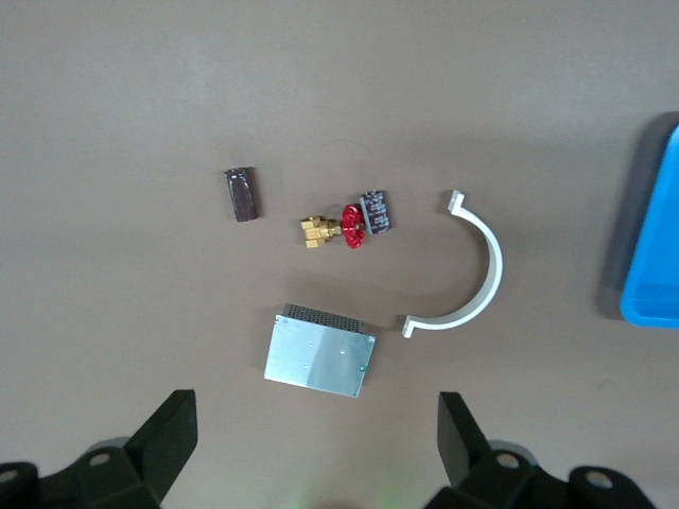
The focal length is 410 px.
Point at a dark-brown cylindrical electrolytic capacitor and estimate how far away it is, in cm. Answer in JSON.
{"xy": [239, 177], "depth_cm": 48.0}
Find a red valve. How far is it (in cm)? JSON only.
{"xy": [352, 216], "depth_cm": 47.6}
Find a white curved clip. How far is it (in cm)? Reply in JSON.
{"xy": [482, 299], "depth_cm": 52.5}
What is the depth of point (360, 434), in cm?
62.3
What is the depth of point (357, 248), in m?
0.530
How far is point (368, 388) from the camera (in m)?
0.597
